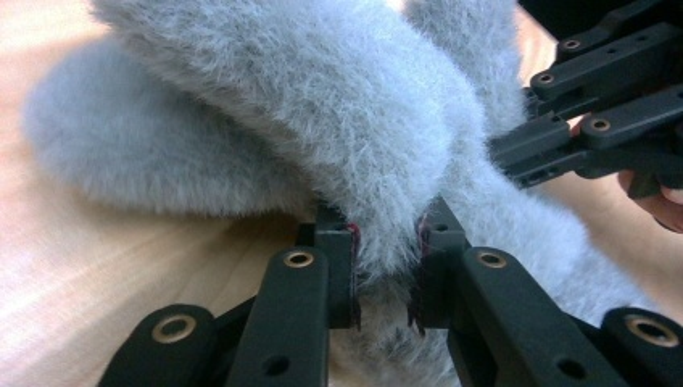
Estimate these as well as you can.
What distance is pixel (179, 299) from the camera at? About 11.6 centimetres.
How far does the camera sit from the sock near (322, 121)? Roughly 7.9 centimetres.
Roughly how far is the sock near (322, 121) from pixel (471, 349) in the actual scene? I get 5.6 centimetres.
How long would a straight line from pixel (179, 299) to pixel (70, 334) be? I get 3.0 centimetres.
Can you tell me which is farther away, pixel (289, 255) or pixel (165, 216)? Pixel (165, 216) is deeper.
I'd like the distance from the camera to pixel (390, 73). Maybe 8.1 centimetres.
